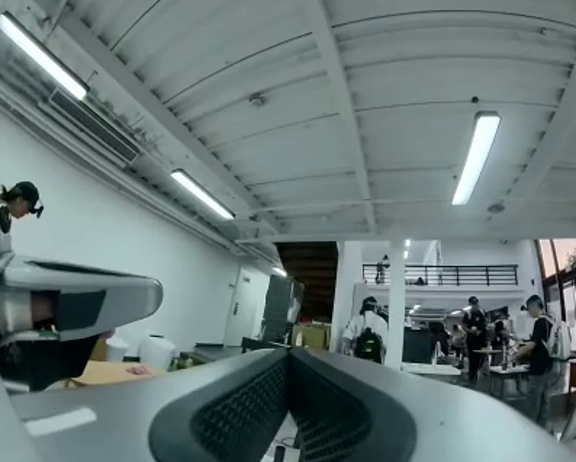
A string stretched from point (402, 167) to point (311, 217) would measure 170 centimeters.
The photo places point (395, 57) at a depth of 122 centimeters.
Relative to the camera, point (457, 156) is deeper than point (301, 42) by 55 centimeters.
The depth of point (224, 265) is 490 centimeters.
